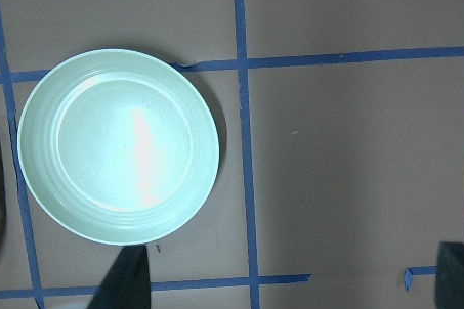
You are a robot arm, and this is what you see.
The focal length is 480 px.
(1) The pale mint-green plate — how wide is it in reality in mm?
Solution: Around 199 millimetres
